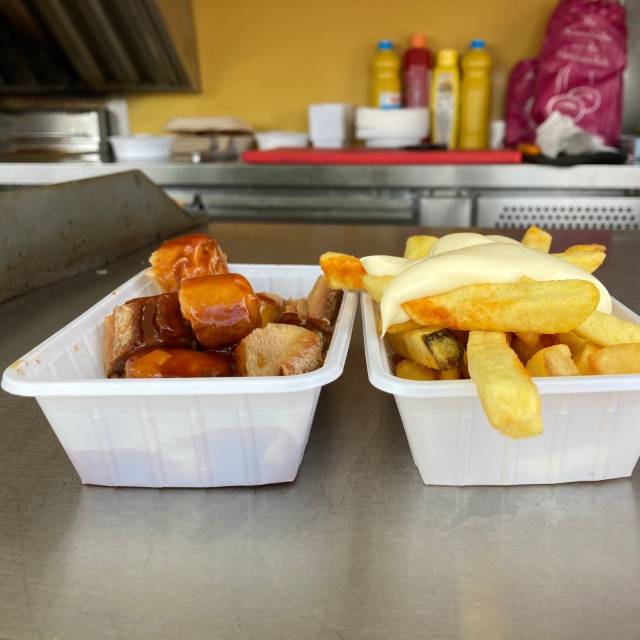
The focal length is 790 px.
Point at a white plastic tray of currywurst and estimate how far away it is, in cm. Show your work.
Position in the image: (179, 405)
Opposite edges: (3, 387), (341, 372)
Size in pixels = sqrt((341 - 3)**2 + (387 - 372)**2) = 338 px
Real size ~ 12.4 cm
Depth = focal length * real size / size in pixels = 790 * 12.4 / 338 = 29.0 cm
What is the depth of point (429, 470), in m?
0.295
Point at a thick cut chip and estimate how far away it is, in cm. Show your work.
Position in the image: (509, 307)
Opposite edges: (406, 313), (597, 302)
Size in pixels = sqrt((597 - 406)**2 + (313 - 302)**2) = 191 px
Real size ~ 6.7 cm
Depth = focal length * real size / size in pixels = 790 * 6.7 / 191 = 27.7 cm
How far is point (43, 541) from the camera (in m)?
0.273
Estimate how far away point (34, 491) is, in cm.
30.0
